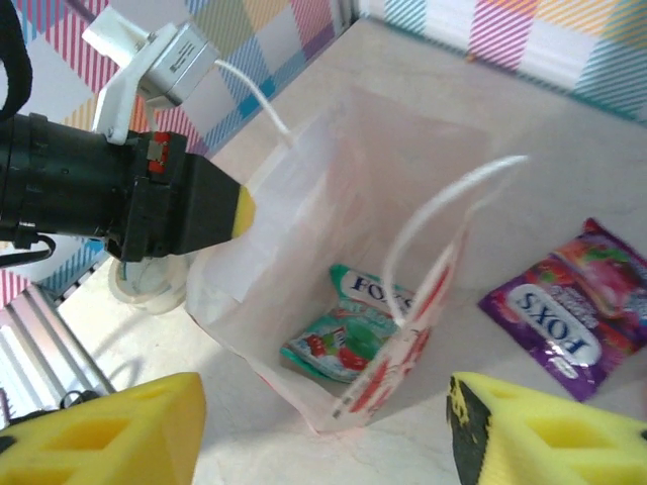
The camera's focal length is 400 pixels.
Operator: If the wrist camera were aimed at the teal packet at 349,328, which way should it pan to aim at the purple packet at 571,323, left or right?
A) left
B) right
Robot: B)
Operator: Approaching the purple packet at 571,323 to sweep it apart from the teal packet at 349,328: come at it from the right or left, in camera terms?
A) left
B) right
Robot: A)
